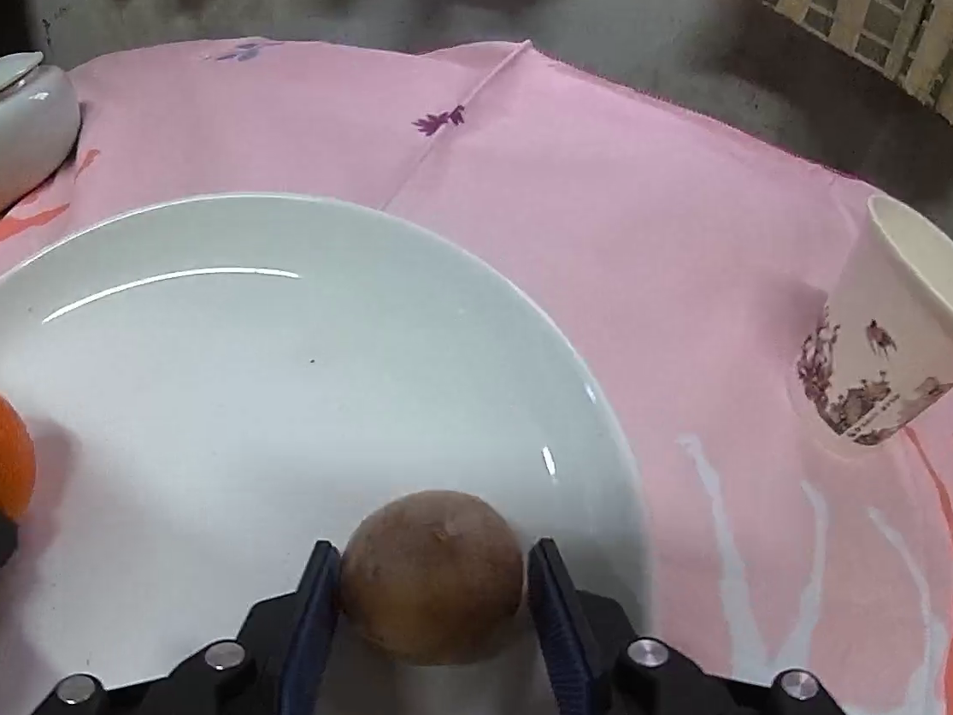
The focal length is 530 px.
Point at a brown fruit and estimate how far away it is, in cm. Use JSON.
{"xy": [433, 567], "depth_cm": 10.0}
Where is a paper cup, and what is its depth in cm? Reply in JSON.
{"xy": [874, 351], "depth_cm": 12.7}
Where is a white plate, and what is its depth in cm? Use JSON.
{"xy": [224, 375], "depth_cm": 15.9}
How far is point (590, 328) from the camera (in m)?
0.18
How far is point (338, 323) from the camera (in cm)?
16.5
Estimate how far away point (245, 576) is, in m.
0.13
